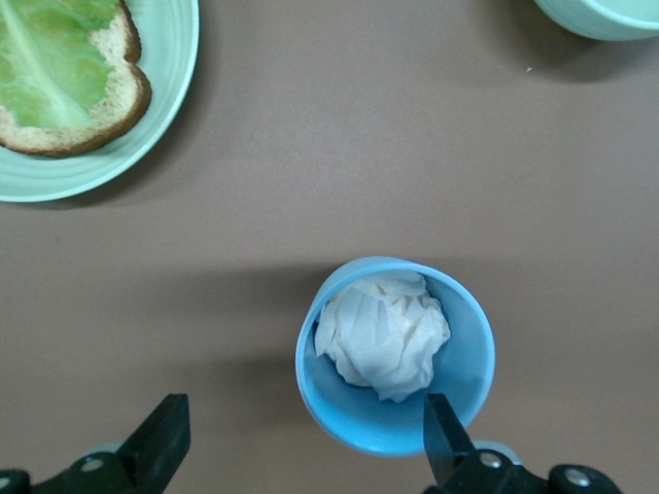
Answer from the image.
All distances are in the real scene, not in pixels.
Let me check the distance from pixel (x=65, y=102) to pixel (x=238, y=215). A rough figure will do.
It comes to 104 millimeters.
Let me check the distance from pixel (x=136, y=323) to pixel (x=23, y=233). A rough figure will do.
It comes to 88 millimeters.
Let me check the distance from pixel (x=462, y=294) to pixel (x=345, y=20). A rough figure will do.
It comes to 183 millimeters.
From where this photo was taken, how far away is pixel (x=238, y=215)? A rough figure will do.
That's 249 millimeters.
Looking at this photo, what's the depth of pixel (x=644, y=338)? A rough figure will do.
Maybe 267 millimeters.
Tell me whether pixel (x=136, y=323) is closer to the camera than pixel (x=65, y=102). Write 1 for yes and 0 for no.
0
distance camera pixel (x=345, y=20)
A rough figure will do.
Pixel (x=345, y=20) sits about 240 millimeters away.
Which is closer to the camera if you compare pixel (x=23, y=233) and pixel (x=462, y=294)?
Pixel (x=462, y=294) is closest.
